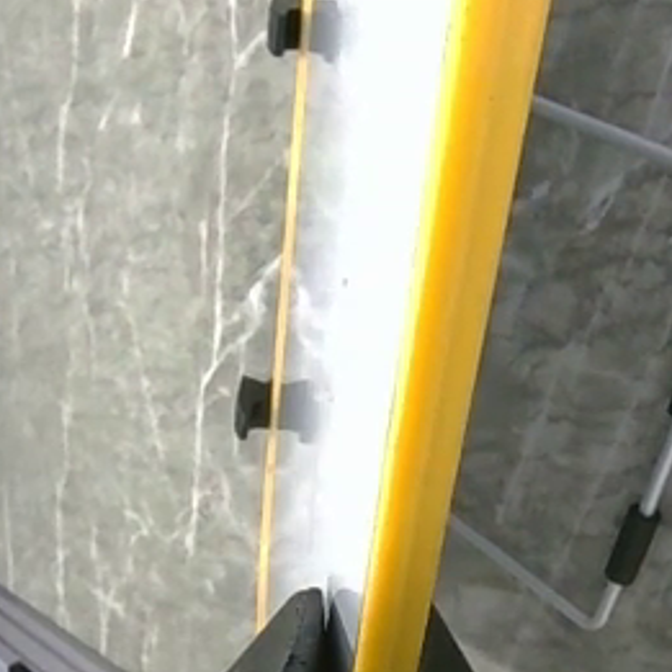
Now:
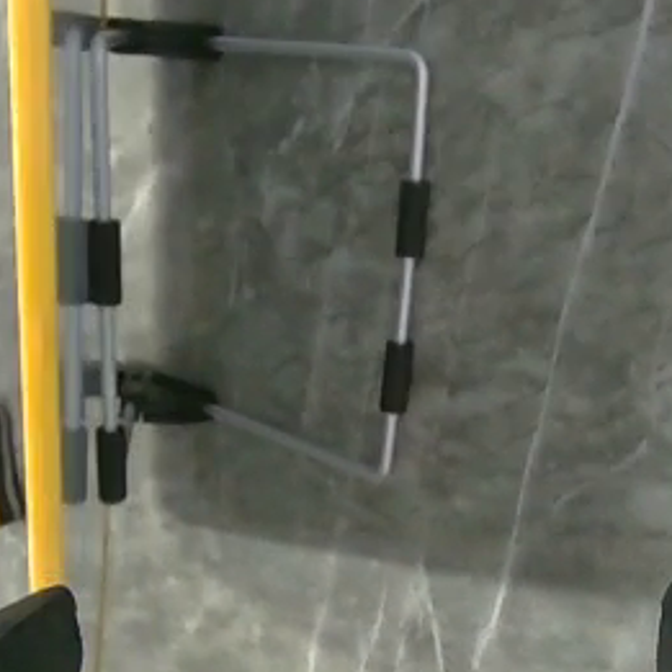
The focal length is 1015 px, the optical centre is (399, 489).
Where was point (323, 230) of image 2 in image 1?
[555, 318]
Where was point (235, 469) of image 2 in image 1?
hidden
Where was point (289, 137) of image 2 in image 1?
[526, 200]
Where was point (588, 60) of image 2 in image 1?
out of view
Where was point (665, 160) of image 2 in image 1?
out of view
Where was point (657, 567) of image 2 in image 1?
out of view
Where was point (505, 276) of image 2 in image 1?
out of view
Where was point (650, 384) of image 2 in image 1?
out of view
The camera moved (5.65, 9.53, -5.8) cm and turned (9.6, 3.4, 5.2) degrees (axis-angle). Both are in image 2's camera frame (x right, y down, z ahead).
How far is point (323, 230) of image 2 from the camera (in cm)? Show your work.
Match in image 1: (555, 318)
Lens distortion: small
With the camera's turn undone = (555, 318) rotated by (-9.6, -3.4, -5.2) degrees = (484, 480)
Disparity in y = 480 - 230 = 250 px
Pixels from centre = 480 - 489 = -9 px
Depth = (focal length * move down - pixels from centre * move ahead) / disparity = (1015 * 9.53 - (-9) * (-5.8)) / 250 = (9672.95 - 52.2) / 250 = 9620.75 / 250 = 38.5 cm
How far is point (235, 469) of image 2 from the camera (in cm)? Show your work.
Match in image 1: hidden, so can't triangulate
Estimated depth ~ 45.5 cm
